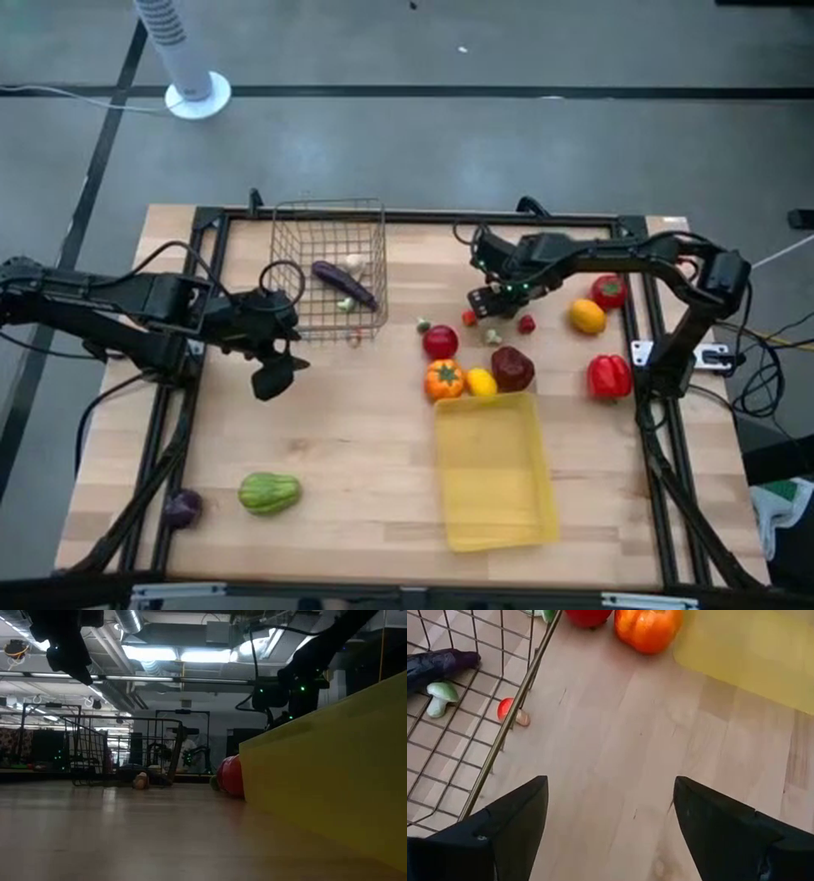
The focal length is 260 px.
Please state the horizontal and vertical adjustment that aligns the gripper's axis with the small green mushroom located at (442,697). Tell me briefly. It needs 15.7 centimetres left and 1.0 centimetres up.
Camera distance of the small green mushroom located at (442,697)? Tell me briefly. Close to 26.1 centimetres.
